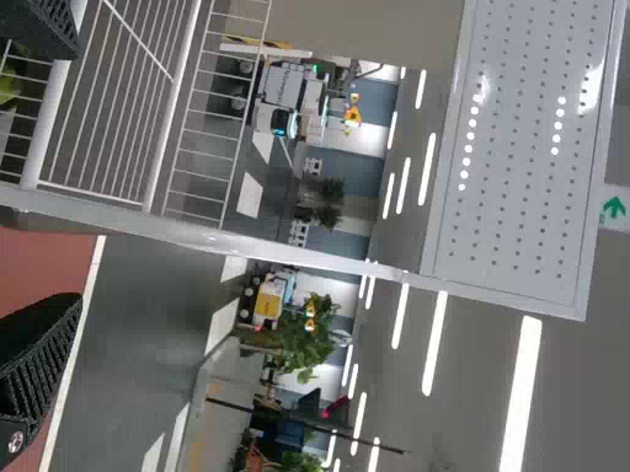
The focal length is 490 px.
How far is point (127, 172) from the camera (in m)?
0.552
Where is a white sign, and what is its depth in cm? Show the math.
Location: (624, 228)
Edges: (618, 232), (624, 185)
Size in pixels = sqrt((624 - 618)**2 + (232 - 185)**2) = 47 px
True size ~ 23.3 cm
Distance = focal length * true size / size in pixels = 490 * 23.3 / 47 = 242.9 cm
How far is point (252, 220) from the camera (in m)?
7.717
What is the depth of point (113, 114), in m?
0.497
